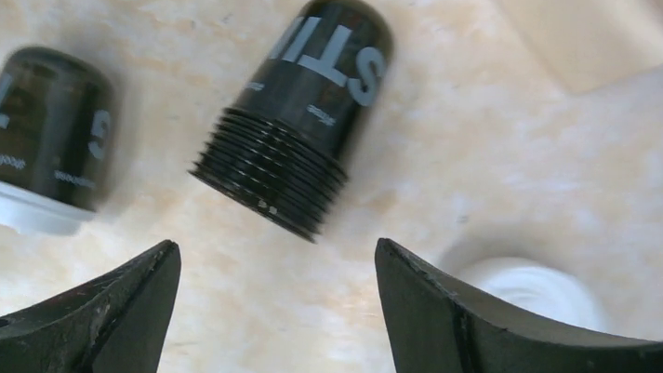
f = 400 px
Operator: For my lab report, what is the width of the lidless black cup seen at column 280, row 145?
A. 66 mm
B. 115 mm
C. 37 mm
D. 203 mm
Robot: A
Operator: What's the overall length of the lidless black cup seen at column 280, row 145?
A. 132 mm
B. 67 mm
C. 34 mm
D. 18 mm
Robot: A
